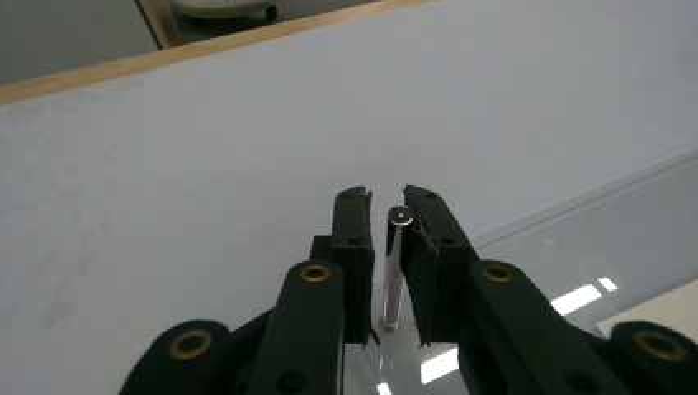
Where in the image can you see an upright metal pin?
(395, 263)

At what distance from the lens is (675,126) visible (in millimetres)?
198

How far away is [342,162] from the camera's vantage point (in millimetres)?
195

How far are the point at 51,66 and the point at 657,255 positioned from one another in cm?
143.5

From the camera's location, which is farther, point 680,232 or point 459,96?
point 459,96

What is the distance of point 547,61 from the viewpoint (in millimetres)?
246

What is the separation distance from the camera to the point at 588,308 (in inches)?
5.41

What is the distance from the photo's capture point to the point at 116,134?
0.723 ft

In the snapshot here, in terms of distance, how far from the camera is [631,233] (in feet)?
0.52

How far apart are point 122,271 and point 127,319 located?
0.03m

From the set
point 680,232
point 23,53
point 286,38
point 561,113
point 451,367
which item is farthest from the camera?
point 23,53

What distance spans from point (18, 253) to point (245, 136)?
12.2cm

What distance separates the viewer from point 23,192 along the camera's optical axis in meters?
0.19

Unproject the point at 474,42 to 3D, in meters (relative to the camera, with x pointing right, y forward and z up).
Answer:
(0.094, 0.267, 0.116)

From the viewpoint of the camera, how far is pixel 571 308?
138mm

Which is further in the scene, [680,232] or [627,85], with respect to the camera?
[627,85]

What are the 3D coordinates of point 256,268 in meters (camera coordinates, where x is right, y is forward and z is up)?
(-0.041, 0.157, -0.031)

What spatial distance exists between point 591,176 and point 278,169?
0.16 metres
